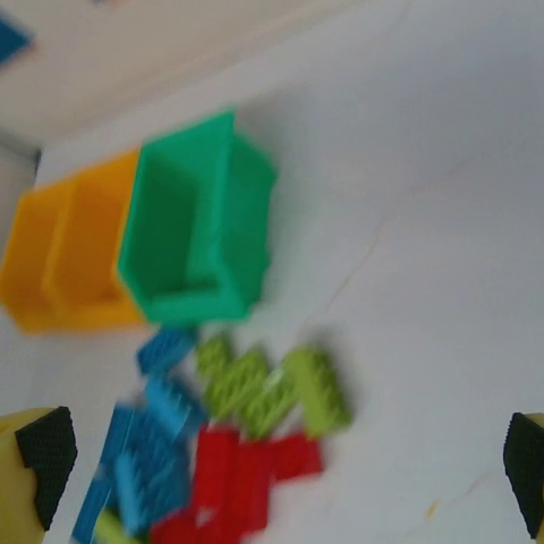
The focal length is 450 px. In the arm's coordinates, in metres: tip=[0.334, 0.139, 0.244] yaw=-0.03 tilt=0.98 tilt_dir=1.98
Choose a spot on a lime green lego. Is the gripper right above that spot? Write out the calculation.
Lime green lego: pixel (326, 414)
Going straight down, the gripper lands at: (487, 446)
Gap right in the picture ≈ -0.096 m
Gap up in the picture ≈ 0.020 m
Picture right, in the arm's axes = (cos(yaw), sin(yaw)) = (cos(-0.03), sin(-0.03)) = (1.000, -0.030)
Picture up, in the arm's axes = (-sin(yaw), cos(yaw)) = (0.030, 1.000)
Move = gap right × picture right + gap up × picture up = -0.096 × (1.000, -0.030) + 0.020 × (0.030, 1.000) = (-0.095, 0.023) m
Target = tip + move = (0.334, 0.139) + (-0.095, 0.023) = (0.239, 0.162) m
Distance to move = √((-0.095)² + 0.023²) = 0.098 m
Lined up (within 0.02 m)? 0.098 ≥ 0.02, so no
